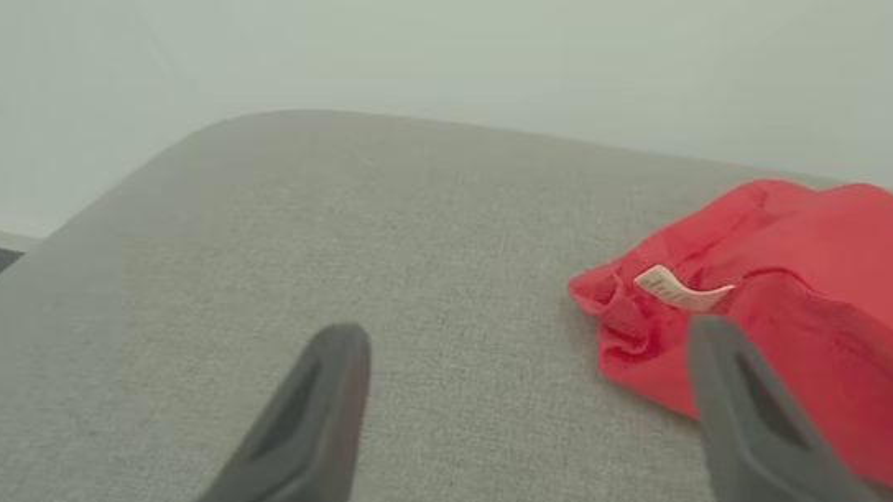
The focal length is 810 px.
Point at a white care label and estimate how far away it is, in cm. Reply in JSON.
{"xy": [655, 280], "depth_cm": 28.9}
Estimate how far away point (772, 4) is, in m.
0.637
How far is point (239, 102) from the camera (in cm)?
76.1
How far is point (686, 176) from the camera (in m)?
0.479
